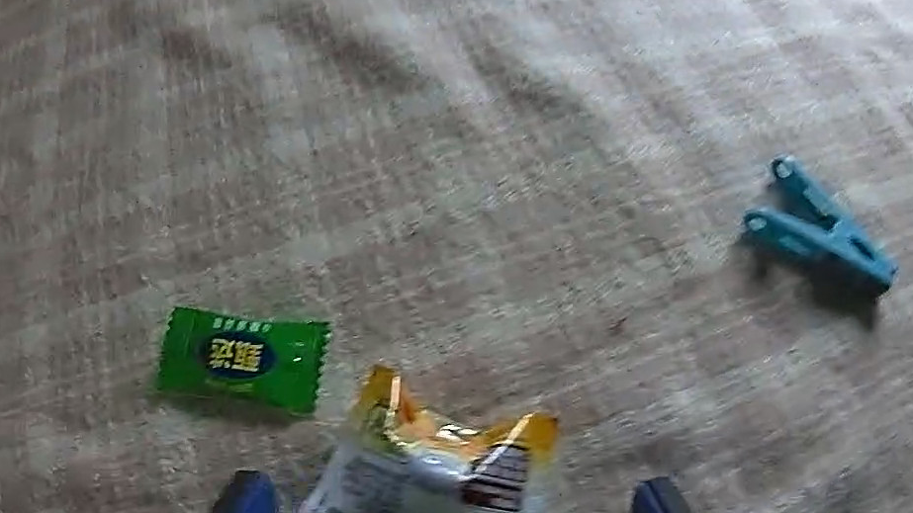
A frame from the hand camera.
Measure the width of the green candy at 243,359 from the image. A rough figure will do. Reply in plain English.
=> About 2 cm, judging by the image.
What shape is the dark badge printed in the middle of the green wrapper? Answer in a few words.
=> An oval
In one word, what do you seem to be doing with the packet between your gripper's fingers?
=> Grasping
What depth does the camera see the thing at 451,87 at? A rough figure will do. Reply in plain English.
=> Looks like 19 cm.
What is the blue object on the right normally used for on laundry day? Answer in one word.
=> Pegging
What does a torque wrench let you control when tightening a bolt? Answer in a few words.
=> How much torque is applied
